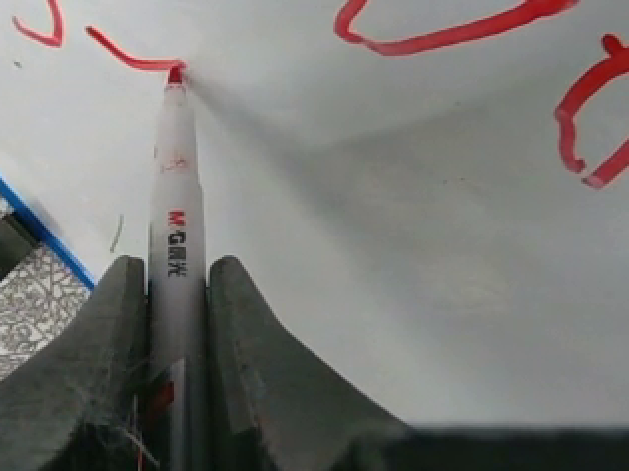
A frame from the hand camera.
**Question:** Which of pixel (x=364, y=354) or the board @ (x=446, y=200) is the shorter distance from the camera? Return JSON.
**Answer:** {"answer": "board @ (x=446, y=200)"}

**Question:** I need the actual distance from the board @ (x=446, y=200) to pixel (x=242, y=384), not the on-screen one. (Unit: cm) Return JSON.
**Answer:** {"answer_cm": 8.8}

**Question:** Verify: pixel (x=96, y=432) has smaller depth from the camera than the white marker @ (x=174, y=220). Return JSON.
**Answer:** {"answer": true}

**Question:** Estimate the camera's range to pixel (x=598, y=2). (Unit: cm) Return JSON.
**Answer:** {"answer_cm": 13.3}

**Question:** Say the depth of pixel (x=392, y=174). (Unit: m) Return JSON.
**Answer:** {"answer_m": 0.173}

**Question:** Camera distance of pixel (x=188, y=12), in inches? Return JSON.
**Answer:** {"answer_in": 6.9}

